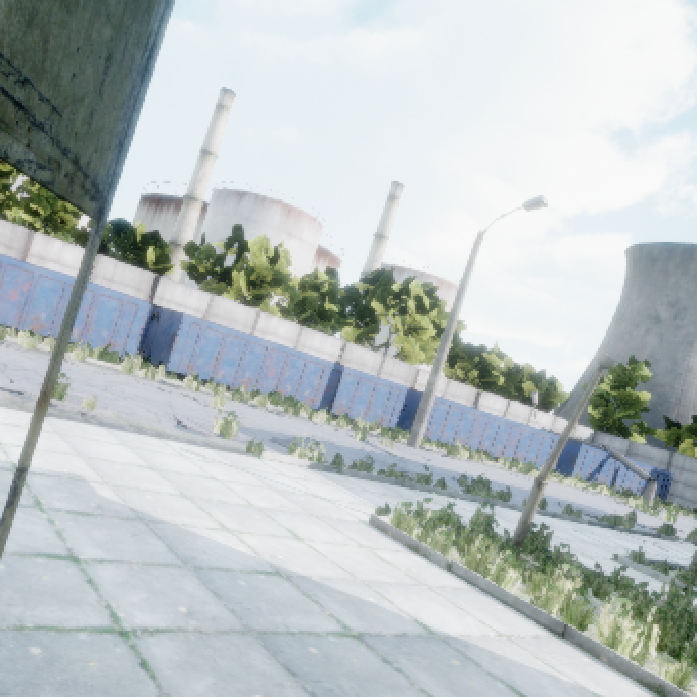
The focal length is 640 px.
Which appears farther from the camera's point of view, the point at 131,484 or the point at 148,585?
the point at 131,484

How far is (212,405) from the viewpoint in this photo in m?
17.2

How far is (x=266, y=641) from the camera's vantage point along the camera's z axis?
14.5 feet

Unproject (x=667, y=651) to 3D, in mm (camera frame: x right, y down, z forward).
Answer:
(3486, 3421, 7938)

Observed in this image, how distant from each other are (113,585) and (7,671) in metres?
1.39

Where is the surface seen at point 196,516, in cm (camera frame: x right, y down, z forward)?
(-166, 181, 670)

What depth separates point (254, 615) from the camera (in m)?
4.77

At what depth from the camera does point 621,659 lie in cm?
670

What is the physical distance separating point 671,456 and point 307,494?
46325 mm

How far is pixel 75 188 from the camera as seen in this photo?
211 centimetres

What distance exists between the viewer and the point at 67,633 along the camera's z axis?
351 centimetres

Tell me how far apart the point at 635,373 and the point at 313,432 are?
42.3 m

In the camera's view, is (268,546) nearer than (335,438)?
Yes

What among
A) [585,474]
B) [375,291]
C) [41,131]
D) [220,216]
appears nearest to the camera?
[41,131]

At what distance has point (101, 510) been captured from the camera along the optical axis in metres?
5.79

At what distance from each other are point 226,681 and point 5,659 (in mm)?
1265

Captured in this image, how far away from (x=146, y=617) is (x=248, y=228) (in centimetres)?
6472

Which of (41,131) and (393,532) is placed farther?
(393,532)

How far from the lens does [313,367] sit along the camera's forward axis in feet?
85.3

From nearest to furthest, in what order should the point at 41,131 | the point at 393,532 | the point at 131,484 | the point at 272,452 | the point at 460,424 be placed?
the point at 41,131 < the point at 131,484 < the point at 393,532 < the point at 272,452 < the point at 460,424

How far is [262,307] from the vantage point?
1383 inches

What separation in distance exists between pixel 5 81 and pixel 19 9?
179mm

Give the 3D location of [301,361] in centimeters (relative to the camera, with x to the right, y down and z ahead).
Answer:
(-205, 55, 2556)
